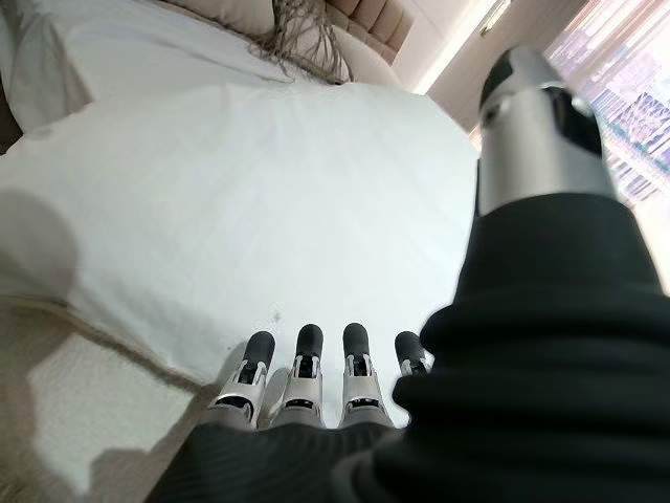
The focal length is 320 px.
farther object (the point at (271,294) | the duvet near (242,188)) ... duvet near (242,188)
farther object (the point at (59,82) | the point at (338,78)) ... point at (338,78)
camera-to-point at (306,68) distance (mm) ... 1109
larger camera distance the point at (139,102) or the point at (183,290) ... point at (139,102)
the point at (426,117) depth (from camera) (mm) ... 774
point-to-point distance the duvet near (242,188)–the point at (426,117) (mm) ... 605
